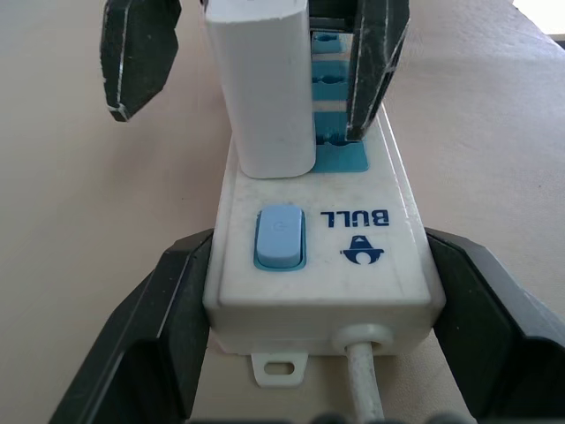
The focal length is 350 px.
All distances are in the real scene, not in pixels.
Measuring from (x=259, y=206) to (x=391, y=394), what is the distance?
0.06 m

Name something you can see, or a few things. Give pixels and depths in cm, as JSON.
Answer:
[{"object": "power strip", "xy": [353, 283], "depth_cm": 8.3}]

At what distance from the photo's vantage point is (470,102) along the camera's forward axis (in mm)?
186

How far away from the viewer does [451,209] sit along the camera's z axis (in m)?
0.14

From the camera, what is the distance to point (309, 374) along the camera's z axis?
0.330 ft

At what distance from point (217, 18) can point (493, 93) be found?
17.6 centimetres

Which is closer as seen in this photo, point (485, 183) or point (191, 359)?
point (191, 359)

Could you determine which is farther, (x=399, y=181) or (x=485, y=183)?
(x=485, y=183)

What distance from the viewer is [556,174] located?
5.80 inches

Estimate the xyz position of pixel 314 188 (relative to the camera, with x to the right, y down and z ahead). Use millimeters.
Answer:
(10, -7, 104)

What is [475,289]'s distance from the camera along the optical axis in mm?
69

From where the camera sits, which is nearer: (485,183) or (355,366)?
(355,366)

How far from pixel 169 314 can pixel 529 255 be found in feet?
0.40

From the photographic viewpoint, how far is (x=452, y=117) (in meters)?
0.18

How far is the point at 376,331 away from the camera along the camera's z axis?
0.09 meters

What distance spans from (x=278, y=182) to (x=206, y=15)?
0.05 meters

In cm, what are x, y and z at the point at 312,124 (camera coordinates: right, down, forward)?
(0.8, -2.5, 9.9)

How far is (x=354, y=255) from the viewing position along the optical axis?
0.09 metres
